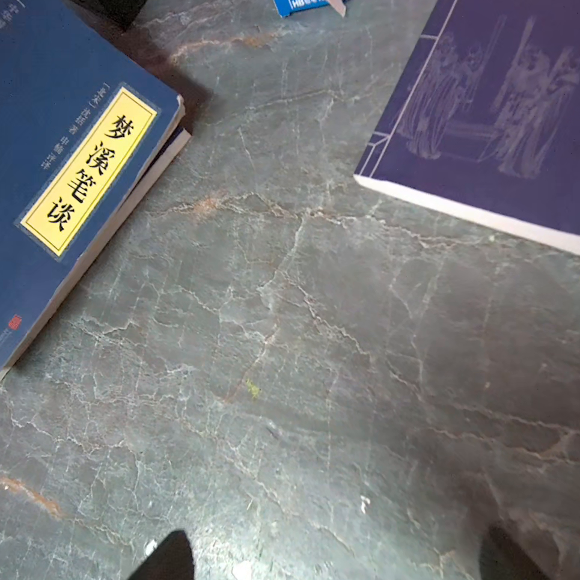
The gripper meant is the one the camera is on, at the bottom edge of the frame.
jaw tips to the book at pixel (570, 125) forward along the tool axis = 10.5 centimetres
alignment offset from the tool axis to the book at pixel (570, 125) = right: 8.8 centimetres, up: 8.3 centimetres
